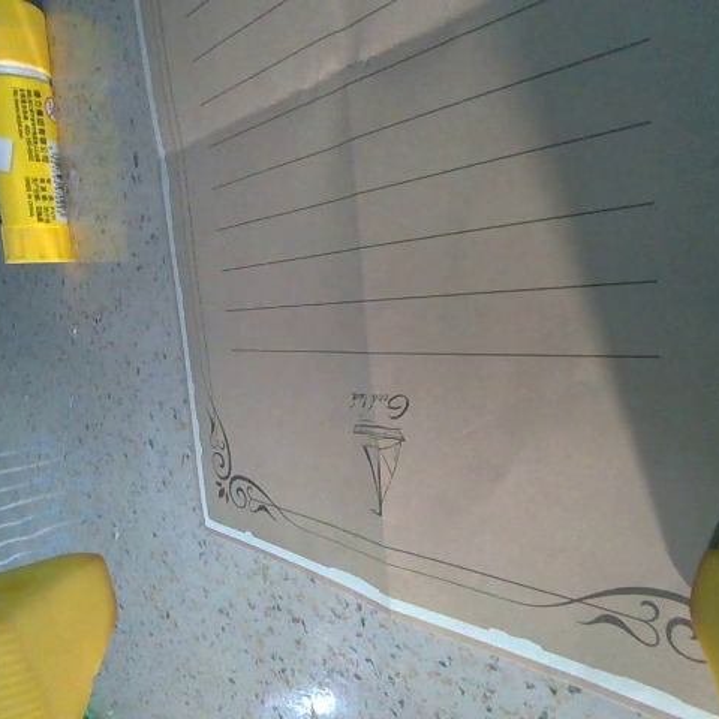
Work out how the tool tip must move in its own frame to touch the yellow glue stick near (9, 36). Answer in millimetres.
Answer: The gripper should go 149 mm left, 87 mm up and 187 mm forward.
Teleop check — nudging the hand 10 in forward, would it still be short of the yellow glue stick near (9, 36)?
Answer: no
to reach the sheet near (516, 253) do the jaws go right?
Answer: yes
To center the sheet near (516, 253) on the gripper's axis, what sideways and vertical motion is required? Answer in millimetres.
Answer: The alignment correction needed for the sheet near (516, 253) in the tool frame is 21 mm right and 43 mm up.
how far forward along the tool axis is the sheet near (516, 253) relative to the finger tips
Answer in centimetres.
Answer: 3.8 cm from the fingertips.
